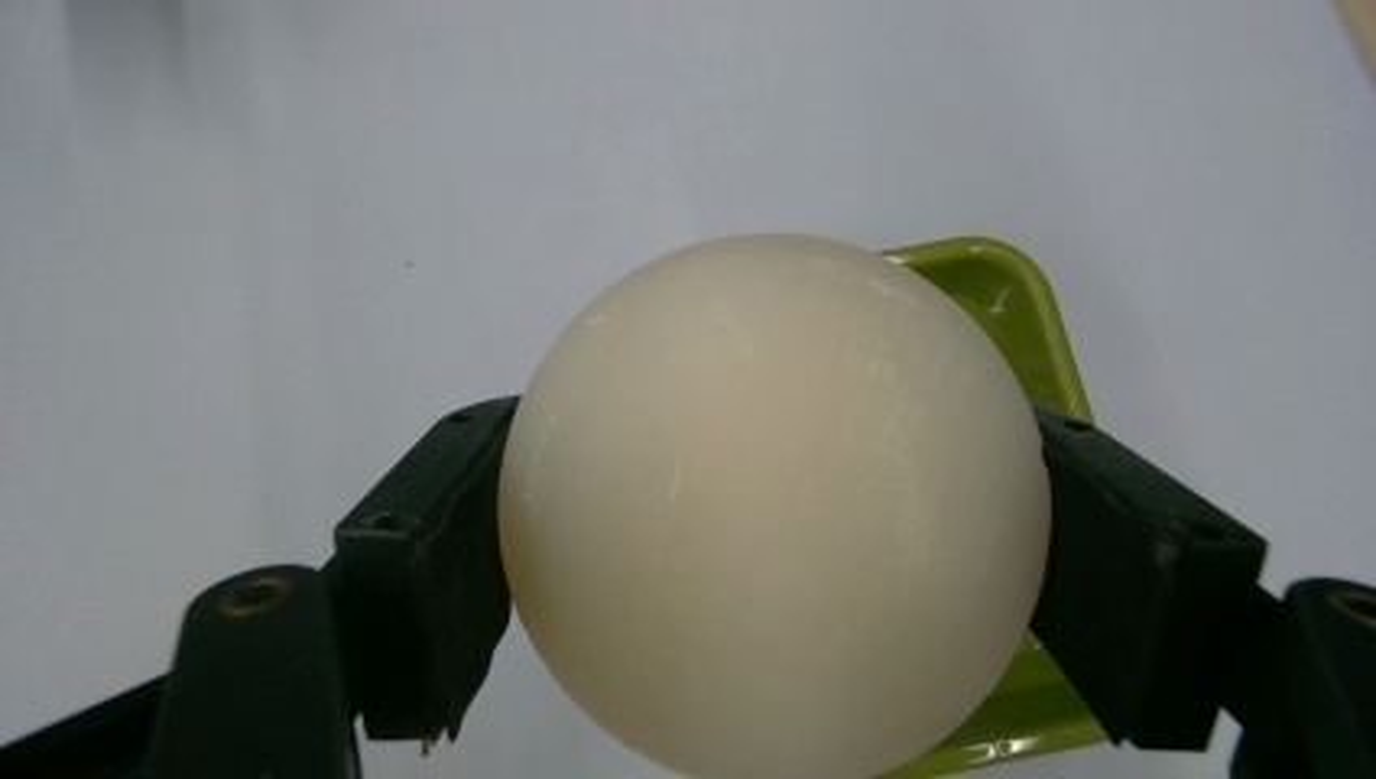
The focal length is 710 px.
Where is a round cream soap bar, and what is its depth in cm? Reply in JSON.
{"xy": [777, 498], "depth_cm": 6.9}
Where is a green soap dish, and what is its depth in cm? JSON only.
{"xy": [1033, 722], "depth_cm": 16.6}
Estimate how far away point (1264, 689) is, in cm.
6.2
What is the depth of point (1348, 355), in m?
0.221
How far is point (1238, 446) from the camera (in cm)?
21.5
